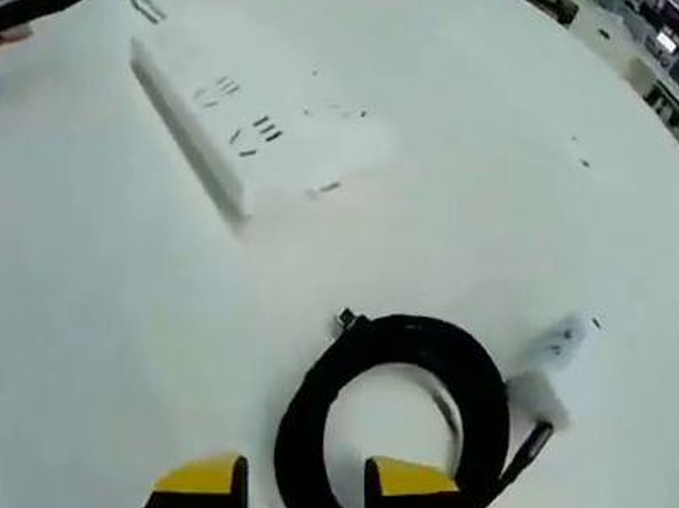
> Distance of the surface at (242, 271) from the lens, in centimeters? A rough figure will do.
16 cm
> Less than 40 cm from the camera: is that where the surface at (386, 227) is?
Yes
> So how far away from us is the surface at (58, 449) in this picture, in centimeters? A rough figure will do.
11 cm
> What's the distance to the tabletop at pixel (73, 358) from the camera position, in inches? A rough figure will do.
5 in
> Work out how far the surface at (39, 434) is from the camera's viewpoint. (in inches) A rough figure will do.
4 in
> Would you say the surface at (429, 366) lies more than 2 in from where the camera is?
Yes
